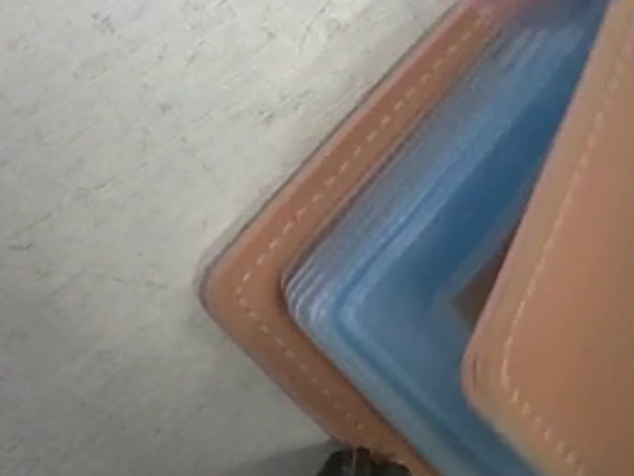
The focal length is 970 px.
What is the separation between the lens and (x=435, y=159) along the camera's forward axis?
138 mm

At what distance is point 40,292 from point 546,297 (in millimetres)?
62

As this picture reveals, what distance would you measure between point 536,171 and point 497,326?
1.76 inches

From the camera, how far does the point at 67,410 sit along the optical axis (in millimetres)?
127

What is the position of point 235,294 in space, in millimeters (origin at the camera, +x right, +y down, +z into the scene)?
(-11, 8, 135)

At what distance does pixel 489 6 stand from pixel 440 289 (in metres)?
0.05

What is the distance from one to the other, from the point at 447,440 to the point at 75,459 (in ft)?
0.17

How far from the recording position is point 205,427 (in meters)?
0.14

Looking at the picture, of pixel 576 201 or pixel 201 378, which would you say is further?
pixel 201 378

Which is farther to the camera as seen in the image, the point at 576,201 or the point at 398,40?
the point at 398,40

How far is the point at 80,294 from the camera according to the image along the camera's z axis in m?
0.13

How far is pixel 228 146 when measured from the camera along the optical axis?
5.32 inches

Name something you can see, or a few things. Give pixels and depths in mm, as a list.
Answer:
- light blue pockets (435, 238): 134 mm

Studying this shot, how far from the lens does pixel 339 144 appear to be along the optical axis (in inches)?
5.54

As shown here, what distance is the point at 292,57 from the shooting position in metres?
0.14

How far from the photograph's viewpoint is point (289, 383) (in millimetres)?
140

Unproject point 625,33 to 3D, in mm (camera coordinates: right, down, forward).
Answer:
(40, -26, 126)
